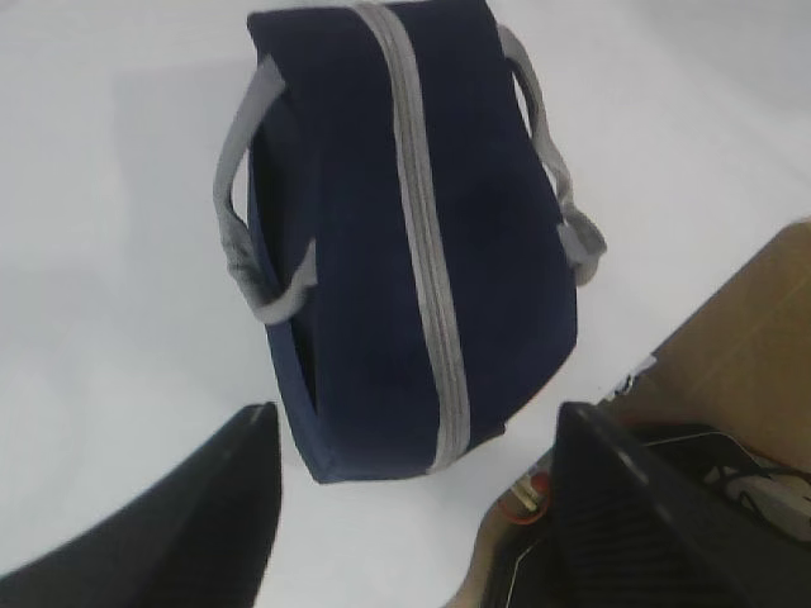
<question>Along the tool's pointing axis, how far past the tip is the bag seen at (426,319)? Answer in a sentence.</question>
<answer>The bag seen at (426,319) lies ahead of the gripper tips, along the gripper axis, by 5.5 inches.</answer>
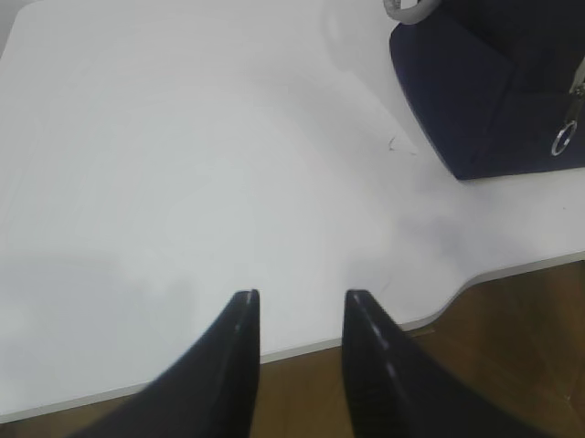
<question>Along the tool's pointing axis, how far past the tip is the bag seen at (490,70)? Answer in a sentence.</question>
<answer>The bag seen at (490,70) lies ahead of the gripper tips, along the gripper axis, by 9.5 inches.</answer>
